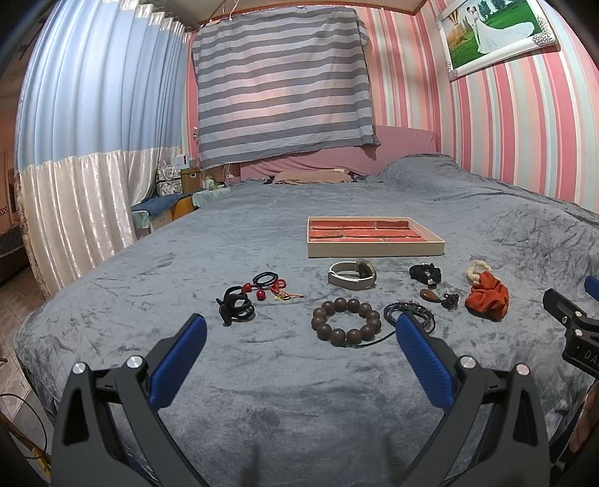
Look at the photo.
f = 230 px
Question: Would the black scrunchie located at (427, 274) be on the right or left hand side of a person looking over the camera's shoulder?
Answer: Right

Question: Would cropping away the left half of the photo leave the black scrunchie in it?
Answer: Yes

